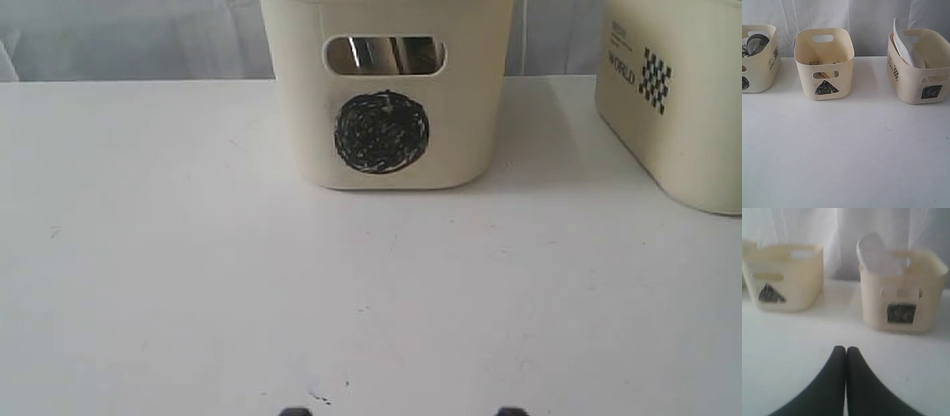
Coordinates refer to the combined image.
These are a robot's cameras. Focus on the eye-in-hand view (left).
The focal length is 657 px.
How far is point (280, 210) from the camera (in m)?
0.486
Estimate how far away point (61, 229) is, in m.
0.470
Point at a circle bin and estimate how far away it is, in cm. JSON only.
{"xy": [384, 90], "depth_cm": 44.0}
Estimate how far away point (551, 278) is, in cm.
41.2
